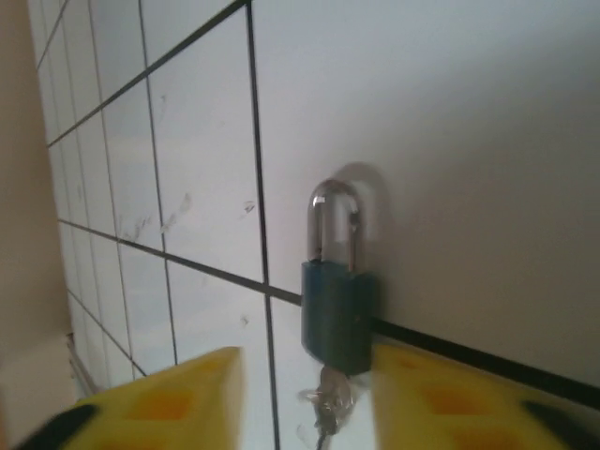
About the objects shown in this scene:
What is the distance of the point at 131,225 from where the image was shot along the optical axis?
250mm

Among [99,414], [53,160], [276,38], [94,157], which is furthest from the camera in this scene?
[53,160]

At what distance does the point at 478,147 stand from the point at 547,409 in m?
0.047

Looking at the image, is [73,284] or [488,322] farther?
[73,284]

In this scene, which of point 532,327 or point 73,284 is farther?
point 73,284

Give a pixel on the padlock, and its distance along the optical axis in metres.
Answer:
(339, 309), 0.093 metres

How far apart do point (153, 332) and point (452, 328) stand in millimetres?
214

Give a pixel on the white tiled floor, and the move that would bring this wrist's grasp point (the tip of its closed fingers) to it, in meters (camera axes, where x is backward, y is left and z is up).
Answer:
(450,141), offset (0.017, -0.029, 0.053)

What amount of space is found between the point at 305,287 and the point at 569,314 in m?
0.060

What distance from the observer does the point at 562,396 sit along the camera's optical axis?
0.066 metres

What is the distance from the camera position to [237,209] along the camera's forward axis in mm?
143

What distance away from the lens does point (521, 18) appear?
0.064 meters

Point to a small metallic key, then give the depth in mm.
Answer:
(326, 407), 112 mm

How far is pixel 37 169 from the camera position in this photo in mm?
537

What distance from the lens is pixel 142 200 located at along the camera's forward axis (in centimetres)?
22.8

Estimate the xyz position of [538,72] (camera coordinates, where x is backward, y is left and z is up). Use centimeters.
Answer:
(-6.3, -4.1, 2.7)

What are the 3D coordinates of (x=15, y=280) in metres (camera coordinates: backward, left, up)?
(-0.548, 0.425, -0.077)

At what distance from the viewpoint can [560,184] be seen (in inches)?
2.46

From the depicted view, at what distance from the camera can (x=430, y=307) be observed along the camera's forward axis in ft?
0.278

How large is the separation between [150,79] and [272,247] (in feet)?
0.417
